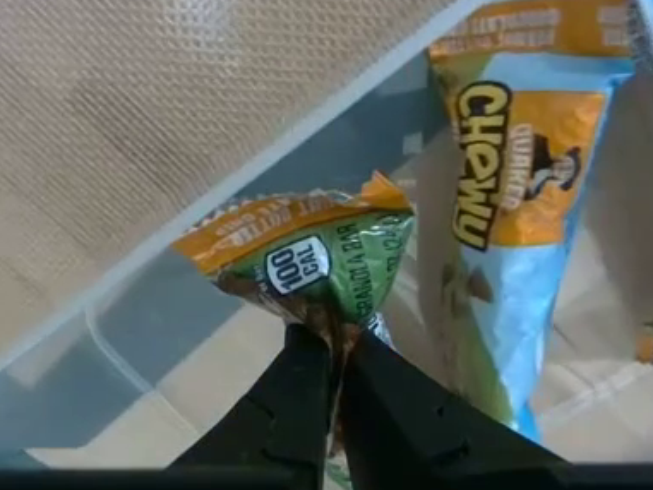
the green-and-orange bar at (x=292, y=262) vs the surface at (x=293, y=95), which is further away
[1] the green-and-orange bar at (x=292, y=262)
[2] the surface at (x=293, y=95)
2

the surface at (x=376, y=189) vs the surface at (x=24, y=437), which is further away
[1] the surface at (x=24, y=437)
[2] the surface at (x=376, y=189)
1

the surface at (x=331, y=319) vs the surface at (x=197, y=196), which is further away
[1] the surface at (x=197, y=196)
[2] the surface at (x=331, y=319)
1

